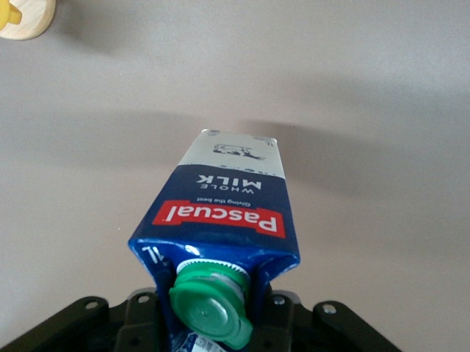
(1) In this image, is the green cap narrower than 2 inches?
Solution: Yes.
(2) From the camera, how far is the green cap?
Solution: About 4.2 inches.
